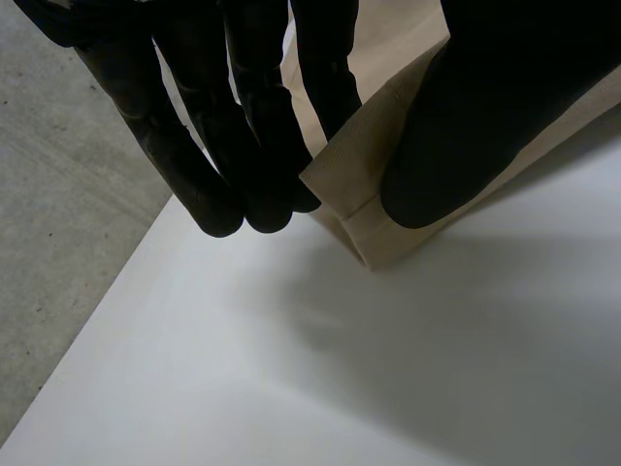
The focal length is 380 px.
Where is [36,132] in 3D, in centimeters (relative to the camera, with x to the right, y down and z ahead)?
(-31.3, -11.8, 43.0)

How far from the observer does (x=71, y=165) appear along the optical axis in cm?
45.2

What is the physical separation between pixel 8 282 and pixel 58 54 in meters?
0.269

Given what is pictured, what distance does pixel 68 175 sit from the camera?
1.475 ft

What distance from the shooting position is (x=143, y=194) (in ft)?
1.657

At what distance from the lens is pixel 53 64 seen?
17.40 inches

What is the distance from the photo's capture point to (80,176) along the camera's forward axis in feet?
1.500

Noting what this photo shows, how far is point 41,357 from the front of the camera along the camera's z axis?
428 millimetres

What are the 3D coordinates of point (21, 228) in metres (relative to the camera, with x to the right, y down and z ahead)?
(-0.323, -0.008, 0.421)

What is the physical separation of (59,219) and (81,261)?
5.5 cm

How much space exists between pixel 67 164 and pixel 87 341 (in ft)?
0.684

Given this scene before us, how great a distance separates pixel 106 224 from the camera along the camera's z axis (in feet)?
1.560

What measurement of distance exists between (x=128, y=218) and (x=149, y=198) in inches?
1.53

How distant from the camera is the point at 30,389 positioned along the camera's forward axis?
42.1 cm

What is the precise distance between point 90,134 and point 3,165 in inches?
3.81

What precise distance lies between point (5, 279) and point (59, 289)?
0.052 m

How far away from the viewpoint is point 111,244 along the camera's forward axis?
0.479m

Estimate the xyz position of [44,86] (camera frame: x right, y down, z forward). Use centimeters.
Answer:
(-30.8, -17.2, 43.5)
